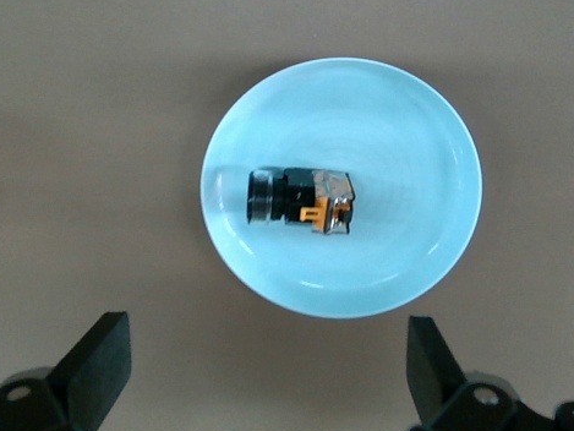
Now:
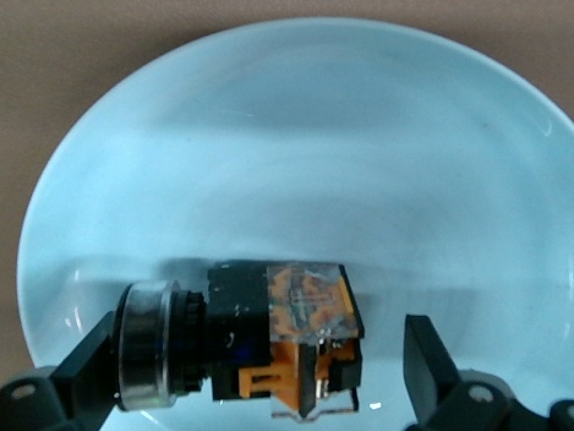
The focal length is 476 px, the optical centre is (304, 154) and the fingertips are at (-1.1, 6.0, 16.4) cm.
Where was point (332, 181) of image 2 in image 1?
[344, 132]
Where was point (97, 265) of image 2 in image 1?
[231, 169]
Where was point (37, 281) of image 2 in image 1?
[207, 175]
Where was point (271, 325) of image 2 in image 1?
[315, 191]
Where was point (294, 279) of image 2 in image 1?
[325, 176]
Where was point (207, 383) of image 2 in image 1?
[283, 217]
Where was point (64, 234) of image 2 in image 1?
[219, 154]
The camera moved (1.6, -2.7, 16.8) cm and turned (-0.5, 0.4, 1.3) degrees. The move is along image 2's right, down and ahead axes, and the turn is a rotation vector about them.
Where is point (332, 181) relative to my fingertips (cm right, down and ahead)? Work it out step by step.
Match in image 1: (344, 132)
Lens distortion: small
Corrected for the turn = (344, 132) rotated by (0.5, -0.4, -1.3) degrees = (340, 127)
Disparity in y = 127 - 181 = -54 px
Pixels from centre = 127 - 154 = -27 px
Depth = (focal length * move down - pixels from centre * move ahead) / disparity = (476 * (-2.7) - (-27) * 16.8) / (-54) = (-1285.2 - (-453.6)) / (-54) = -831.6 / (-54) = 15.4 cm
Right of the camera = (x - centre x) * depth / focal length = (332 - 304) * 15.4 / 476 = 0.9 cm
Down from the camera = (y - centre y) * depth / focal length = (181 - 154) * 15.4 / 476 = 0.9 cm
Offset = (right, down, depth) - fingertips = (0.9, 0.9, 15.4) - (-1.1, 6.0, 16.4) = (2.0, -5.1, -1.0) cm
Would the fingertips close on that exact spot? no
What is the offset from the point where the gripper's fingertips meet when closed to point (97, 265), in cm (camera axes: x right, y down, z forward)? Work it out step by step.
Match in image 1: (231, 169)
Lens distortion: small
Corrected for the turn = (231, 169) rotated by (0.5, -0.4, -1.3) degrees = (228, 167)
Disparity in x = 228 - 97 = 131 px
Pixels from centre = 228 - 304 = -76 px
Depth = (focal length * move right - pixels from centre * move ahead) / disparity = (476 * 1.6 - (-76) * 16.8) / 131 = (761.6 - (-1276.8)) / 131 = 2038.4 / 131 = 15.6 cm
Right of the camera = (x - centre x) * depth / focal length = (97 - 304) * 15.6 / 476 = -6.8 cm
Down from the camera = (y - centre y) * depth / focal length = (265 - 154) * 15.6 / 476 = 3.6 cm
Offset = (right, down, depth) - fingertips = (-6.8, 3.6, 15.6) - (-1.1, 6.0, 16.4) = (-5.7, -2.4, -0.8) cm
Would the fingertips close on that exact spot? no
